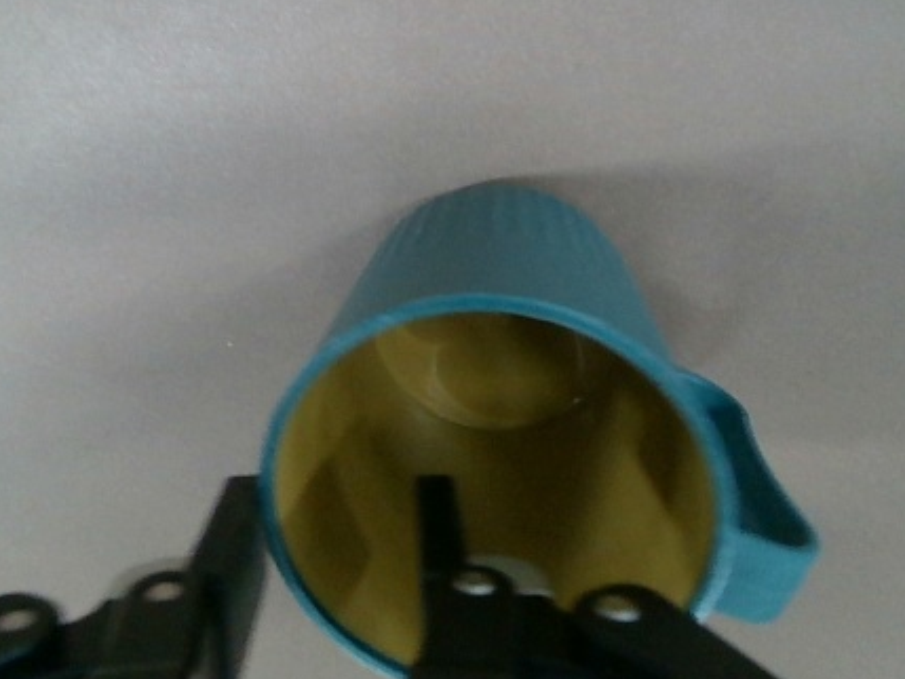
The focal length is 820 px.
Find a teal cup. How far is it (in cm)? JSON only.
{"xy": [496, 357], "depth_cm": 22.3}
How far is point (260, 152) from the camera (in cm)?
24.2
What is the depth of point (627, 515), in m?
0.173
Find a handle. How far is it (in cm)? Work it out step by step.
Position in the image: (777, 547)
Edges: (743, 409), (774, 616)
Apparent span = √((774 - 743)² + (616 - 409)²) = 209 px
True span ≈ 4.7 cm
Distance from the camera = focal length · true span / apparent span = 820 · 4.7 / 209 = 18.4 cm
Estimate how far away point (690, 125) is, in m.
0.210
